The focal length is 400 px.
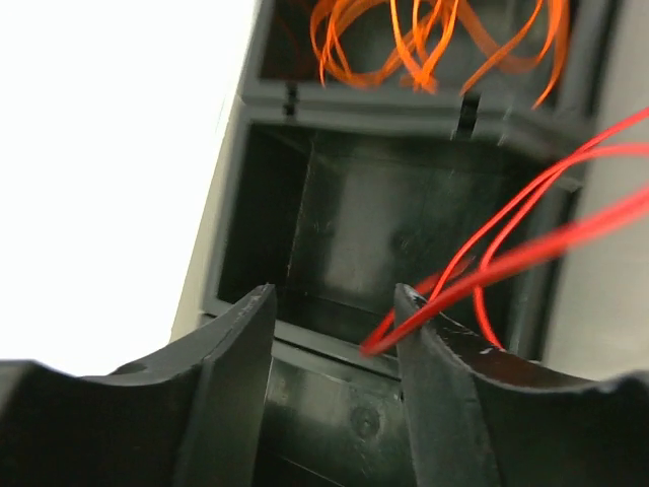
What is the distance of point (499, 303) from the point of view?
0.724 ft

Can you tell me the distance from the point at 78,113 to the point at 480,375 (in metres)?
0.334

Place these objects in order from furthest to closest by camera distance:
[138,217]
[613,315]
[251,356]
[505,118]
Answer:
[138,217]
[613,315]
[505,118]
[251,356]

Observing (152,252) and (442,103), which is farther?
(152,252)

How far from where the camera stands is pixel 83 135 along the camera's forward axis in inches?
11.86

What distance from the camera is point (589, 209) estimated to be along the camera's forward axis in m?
0.216

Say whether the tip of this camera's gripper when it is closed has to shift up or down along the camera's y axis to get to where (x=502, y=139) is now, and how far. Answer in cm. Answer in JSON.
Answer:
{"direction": "up", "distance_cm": 6.3}

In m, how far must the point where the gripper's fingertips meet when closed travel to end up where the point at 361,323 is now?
0.094

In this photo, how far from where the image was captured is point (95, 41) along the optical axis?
0.288m

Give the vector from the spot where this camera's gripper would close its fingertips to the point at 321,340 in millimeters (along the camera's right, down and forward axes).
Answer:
(-5, 27, 42)

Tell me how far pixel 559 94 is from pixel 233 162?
168 mm

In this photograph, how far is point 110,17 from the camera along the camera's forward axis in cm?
29.2

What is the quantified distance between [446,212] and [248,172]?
12.2 centimetres

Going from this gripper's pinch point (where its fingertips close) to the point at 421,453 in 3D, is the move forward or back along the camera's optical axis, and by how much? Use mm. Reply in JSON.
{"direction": "back", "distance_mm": 51}

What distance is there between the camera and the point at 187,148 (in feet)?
1.228

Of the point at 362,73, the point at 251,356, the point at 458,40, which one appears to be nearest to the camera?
the point at 251,356

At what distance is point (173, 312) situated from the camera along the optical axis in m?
0.343

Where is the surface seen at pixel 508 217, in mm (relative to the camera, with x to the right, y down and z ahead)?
(103, -15, 227)

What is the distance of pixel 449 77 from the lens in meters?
0.247

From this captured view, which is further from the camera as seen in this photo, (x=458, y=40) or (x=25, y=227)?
(x=25, y=227)

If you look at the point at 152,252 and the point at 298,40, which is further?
the point at 152,252

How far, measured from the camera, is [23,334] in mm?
309

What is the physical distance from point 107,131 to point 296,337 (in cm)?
24.4

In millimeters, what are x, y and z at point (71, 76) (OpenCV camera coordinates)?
(-186, -121, 282)

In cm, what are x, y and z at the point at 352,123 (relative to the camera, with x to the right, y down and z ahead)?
(1.1, -5.8, 19.0)

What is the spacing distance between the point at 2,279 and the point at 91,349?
0.358ft

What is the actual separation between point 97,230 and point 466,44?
31.9 centimetres
